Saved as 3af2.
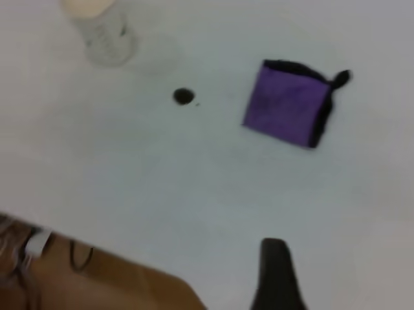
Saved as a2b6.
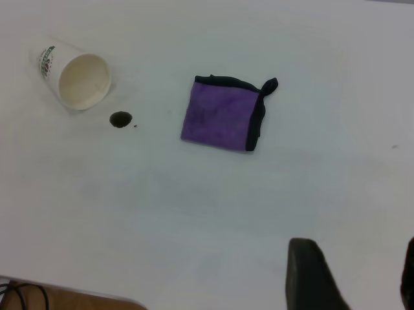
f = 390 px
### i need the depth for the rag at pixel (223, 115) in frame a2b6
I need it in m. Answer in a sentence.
By my estimate, the rag at pixel (223, 115) in frame a2b6 is 0.583 m from the camera.

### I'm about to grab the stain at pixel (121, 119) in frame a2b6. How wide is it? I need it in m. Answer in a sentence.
The span of the stain at pixel (121, 119) in frame a2b6 from edge to edge is 0.030 m.

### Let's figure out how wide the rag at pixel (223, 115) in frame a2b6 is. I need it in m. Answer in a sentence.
From the image, the width of the rag at pixel (223, 115) in frame a2b6 is estimated at 0.117 m.

